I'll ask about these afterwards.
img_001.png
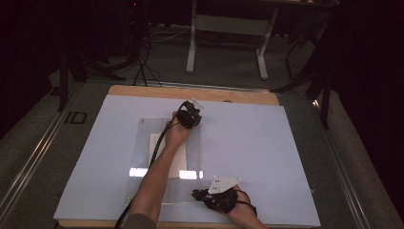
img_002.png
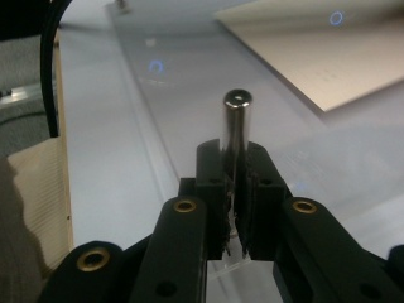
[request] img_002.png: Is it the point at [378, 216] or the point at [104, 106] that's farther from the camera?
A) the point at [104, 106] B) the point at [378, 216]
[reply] A
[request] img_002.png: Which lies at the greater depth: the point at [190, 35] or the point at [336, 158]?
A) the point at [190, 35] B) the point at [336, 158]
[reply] A
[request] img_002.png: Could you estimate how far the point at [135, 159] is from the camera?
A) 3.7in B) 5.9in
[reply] B
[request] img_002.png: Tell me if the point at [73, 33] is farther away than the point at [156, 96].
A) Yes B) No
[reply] A
